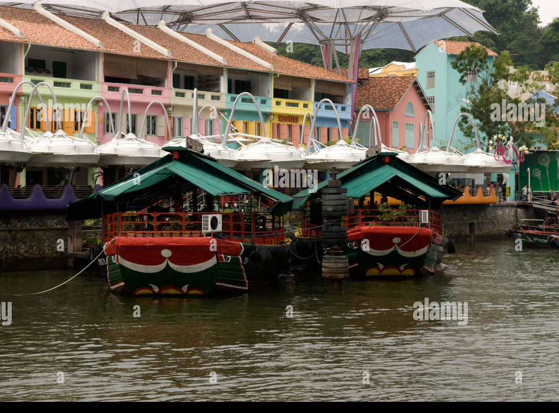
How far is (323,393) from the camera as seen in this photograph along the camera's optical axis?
686 inches

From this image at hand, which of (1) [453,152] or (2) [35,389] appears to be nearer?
(2) [35,389]

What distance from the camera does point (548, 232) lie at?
2034 inches

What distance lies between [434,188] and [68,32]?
28542 mm

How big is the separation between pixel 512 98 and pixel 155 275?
48.7 meters

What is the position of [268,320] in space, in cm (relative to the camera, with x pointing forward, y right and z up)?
(2522, -31, -325)

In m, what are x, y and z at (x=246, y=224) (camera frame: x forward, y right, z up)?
(30.28, -1.12, -0.61)

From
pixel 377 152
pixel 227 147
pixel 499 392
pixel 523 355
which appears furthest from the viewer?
pixel 227 147

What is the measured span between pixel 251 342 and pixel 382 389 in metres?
5.31

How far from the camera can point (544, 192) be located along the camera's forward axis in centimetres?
6750

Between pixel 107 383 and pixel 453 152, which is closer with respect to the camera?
pixel 107 383

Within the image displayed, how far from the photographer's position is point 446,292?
3160 cm

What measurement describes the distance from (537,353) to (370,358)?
410 centimetres

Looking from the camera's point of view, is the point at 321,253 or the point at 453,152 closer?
the point at 321,253

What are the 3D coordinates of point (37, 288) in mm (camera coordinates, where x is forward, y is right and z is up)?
(32277, -8812, -2984)

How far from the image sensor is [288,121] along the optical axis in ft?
215

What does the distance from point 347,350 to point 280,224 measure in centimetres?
1447

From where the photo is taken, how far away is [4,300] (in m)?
28.9

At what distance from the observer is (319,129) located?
6782 centimetres

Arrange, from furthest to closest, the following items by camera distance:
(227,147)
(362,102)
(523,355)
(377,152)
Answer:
(362,102) > (227,147) > (377,152) > (523,355)

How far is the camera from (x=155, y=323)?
2477cm

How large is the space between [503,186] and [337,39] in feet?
58.2

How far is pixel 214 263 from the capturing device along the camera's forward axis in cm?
2802
